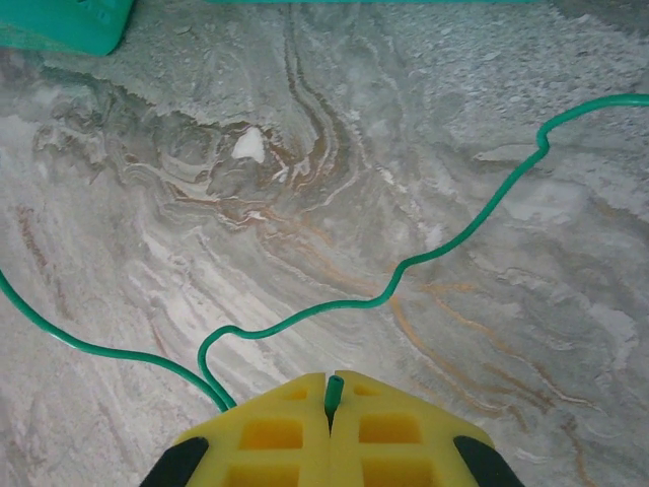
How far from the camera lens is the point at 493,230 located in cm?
13.7

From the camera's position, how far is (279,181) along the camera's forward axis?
18.6 centimetres

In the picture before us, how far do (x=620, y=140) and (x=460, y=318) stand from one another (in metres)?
0.076

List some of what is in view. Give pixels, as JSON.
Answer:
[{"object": "green cable", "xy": [449, 246]}]

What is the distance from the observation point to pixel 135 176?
0.240 meters

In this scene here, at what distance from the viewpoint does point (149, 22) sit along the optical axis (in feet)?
0.849

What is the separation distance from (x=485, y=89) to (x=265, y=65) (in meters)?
0.111

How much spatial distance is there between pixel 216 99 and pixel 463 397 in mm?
188

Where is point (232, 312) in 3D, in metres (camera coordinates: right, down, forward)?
(-0.044, 0.033, 0.187)

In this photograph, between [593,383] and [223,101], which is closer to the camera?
[593,383]

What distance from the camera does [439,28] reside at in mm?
159

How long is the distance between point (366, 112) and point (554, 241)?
0.090 meters

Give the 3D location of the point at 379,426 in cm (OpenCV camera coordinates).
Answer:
(1.0, 3.3, 7.2)

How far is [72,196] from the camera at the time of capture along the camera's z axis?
0.885 feet

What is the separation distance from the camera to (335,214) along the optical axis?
16.9 cm

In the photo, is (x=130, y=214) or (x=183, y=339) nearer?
(x=183, y=339)

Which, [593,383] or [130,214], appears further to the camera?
[130,214]

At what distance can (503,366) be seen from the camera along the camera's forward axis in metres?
0.129
